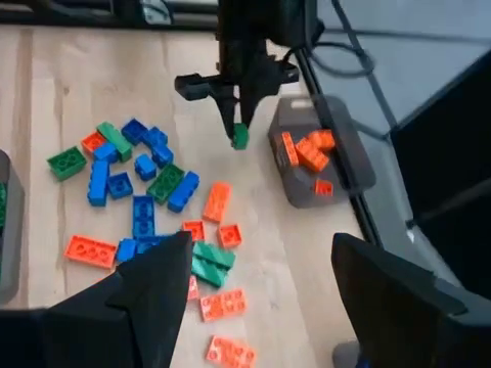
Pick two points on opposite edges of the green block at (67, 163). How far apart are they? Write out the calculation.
Physical size ≈ 4.8 cm
Edges: (52, 171), (82, 156)
Size in pixels = √((82 − 52)² + (171 − 156)²) = 34 px
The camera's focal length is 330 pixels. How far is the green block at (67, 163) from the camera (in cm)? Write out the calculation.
Depth = focal length × physical size ÷ size in pixels = 330 × 4.8 ÷ 34 = 46.6 cm
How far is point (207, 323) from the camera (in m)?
0.470
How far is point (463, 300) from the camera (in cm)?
6.3
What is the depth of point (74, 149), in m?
0.513
